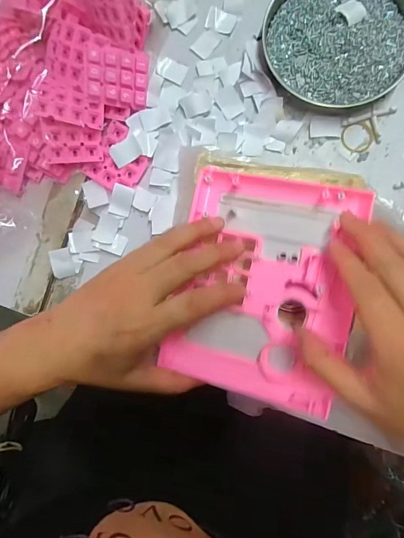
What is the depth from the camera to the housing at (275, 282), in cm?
26.6
